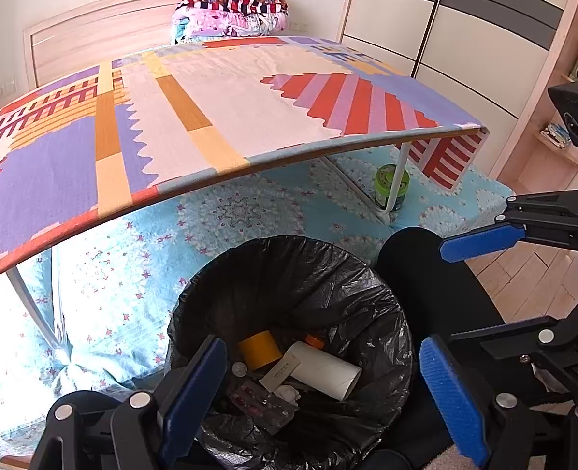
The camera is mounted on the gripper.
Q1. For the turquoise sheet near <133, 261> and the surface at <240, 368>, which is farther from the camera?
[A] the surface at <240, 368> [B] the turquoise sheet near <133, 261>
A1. B

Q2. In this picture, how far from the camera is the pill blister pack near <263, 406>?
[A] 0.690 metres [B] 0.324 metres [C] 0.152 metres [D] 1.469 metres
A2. B

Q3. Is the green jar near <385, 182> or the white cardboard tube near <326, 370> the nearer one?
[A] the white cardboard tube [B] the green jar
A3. A

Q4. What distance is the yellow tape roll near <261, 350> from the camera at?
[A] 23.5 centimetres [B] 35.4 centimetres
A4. B

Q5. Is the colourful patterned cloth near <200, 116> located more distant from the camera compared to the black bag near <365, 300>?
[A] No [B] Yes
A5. A

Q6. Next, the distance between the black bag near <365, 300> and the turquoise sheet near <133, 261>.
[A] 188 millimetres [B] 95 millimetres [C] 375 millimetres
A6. C

